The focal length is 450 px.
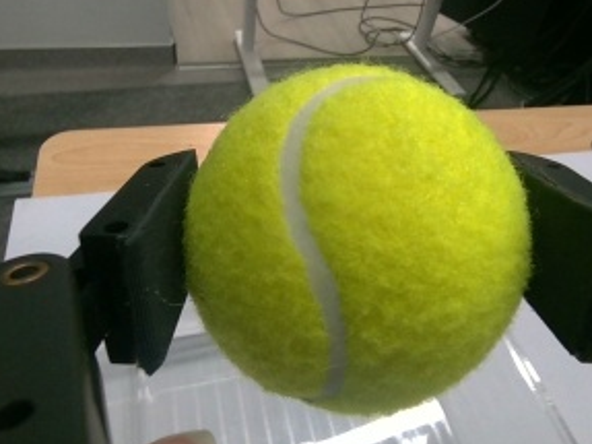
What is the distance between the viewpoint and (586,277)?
0.08 meters

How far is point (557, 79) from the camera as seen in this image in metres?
1.66

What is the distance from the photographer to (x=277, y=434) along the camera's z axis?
212 mm

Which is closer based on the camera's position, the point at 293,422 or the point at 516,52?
the point at 293,422

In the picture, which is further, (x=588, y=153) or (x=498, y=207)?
(x=588, y=153)

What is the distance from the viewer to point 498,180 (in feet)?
0.26

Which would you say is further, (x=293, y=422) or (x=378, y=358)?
(x=293, y=422)

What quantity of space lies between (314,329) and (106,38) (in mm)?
1856

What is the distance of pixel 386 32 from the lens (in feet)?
7.31

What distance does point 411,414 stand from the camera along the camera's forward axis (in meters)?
0.23

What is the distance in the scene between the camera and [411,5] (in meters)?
2.49

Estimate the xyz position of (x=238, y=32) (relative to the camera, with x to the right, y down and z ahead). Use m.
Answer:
(-0.247, -0.822, 1.950)

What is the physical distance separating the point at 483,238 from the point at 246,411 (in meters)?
0.18

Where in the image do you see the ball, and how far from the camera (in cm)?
(357, 238), 7.0 cm

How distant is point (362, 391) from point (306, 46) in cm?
210.1

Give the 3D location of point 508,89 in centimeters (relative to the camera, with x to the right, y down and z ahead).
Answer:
(97.9, -60.8, 200.2)

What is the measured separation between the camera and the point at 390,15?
7.819 feet

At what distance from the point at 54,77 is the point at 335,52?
1.13m
